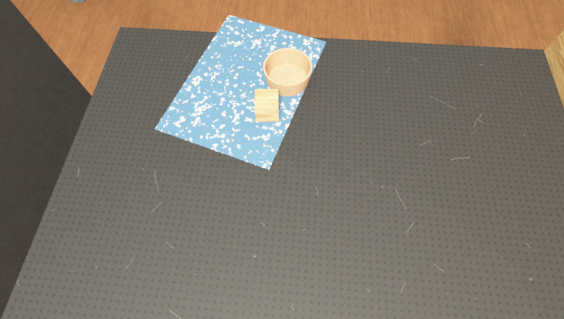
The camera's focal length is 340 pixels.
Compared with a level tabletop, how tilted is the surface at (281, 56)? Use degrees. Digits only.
83

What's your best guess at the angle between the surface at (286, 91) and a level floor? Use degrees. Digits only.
82

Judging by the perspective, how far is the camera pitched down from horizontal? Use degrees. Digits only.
64

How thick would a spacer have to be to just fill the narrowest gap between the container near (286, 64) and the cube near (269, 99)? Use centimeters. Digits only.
1.1

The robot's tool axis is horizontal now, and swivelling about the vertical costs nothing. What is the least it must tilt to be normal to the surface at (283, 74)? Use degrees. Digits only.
90

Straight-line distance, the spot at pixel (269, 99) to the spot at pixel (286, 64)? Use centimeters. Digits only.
11.1

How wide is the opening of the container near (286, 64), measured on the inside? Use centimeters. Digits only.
7.7

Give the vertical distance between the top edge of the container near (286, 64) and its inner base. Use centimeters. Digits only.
3.1

